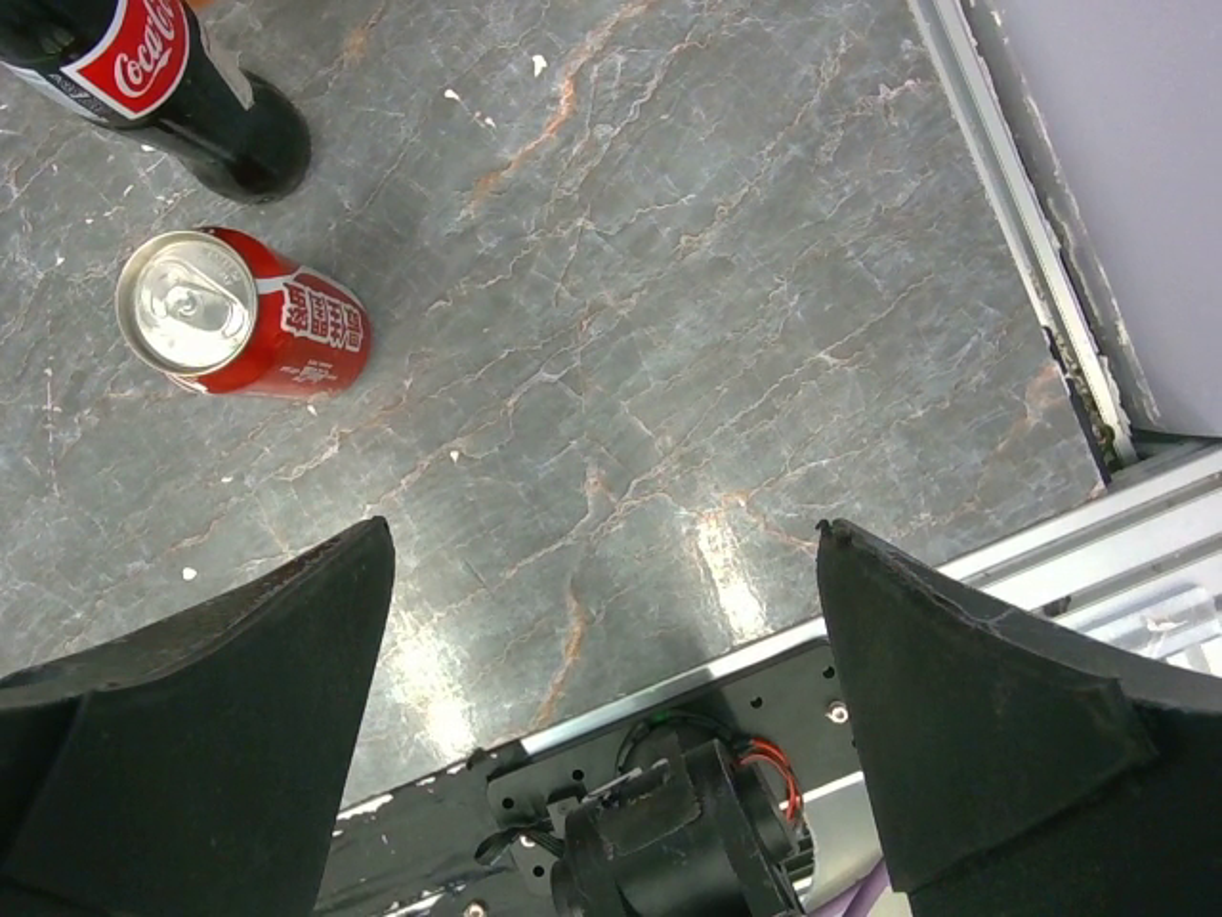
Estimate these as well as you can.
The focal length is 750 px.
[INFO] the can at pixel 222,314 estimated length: 11.4 centimetres
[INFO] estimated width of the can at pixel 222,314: 5.9 centimetres
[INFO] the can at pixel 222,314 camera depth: 27.3 centimetres
